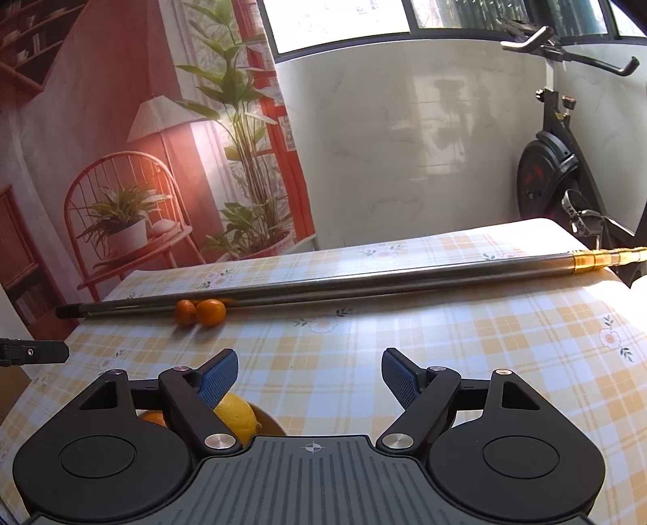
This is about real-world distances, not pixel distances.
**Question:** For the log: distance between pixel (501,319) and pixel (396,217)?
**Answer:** approx. 122.9 cm

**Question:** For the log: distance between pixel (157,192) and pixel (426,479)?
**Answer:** approx. 105.1 cm

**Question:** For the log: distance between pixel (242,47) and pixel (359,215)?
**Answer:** approx. 94.6 cm

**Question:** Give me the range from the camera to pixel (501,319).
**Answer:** approx. 26.9 cm

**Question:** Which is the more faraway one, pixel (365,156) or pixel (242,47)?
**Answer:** pixel (365,156)

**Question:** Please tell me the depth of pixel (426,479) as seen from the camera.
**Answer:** approx. 4.5 cm

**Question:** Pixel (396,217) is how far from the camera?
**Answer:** approx. 142.2 cm

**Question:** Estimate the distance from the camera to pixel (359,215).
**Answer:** approx. 144.3 cm

